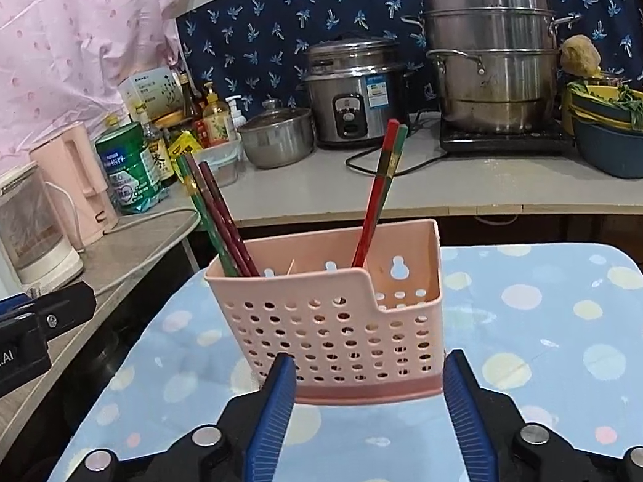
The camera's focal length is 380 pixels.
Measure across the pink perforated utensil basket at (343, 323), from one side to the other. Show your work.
Physical span ≈ 16.0 cm
Edges: (319, 231), (338, 404)
Apparent span = √((338 - 319)² + (404 - 231)²) = 174 px
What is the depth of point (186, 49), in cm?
104.2
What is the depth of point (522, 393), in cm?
31.3
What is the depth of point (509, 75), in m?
0.623
